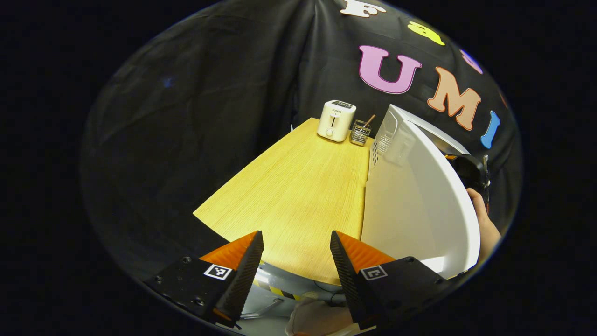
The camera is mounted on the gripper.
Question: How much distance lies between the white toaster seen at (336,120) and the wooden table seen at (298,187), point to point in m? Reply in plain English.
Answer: I get 0.361 meters.

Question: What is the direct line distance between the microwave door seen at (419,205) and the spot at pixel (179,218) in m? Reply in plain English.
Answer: Estimated: 0.648 meters.

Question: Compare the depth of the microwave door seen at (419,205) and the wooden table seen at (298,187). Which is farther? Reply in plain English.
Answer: Probably the wooden table.

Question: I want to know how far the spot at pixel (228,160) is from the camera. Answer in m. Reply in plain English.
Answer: 0.519 meters from the camera.

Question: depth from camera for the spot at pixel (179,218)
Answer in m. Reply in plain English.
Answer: Roughly 0.387 meters from the viewpoint.

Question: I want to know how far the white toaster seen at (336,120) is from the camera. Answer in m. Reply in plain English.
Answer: Maybe 0.554 meters.

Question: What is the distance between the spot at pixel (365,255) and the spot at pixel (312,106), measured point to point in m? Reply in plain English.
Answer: Roughly 0.871 meters in a straight line.

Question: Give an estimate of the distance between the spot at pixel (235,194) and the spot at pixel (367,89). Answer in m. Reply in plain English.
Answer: Just about 0.788 meters.

